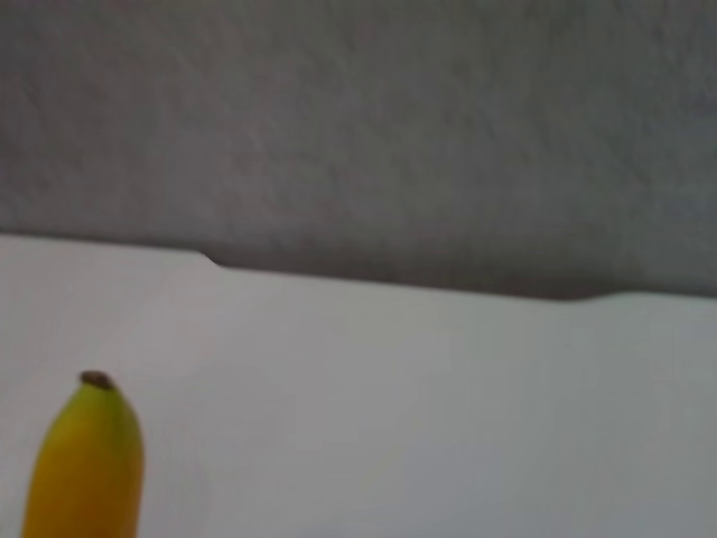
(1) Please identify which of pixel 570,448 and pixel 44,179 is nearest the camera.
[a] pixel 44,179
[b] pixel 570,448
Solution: [b] pixel 570,448
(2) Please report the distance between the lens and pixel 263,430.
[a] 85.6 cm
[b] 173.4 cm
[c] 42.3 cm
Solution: [c] 42.3 cm
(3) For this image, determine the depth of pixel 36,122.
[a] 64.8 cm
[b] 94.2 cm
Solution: [a] 64.8 cm
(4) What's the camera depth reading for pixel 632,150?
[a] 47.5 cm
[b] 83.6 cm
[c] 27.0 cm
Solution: [a] 47.5 cm
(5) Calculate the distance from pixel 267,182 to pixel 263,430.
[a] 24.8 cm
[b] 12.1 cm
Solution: [a] 24.8 cm
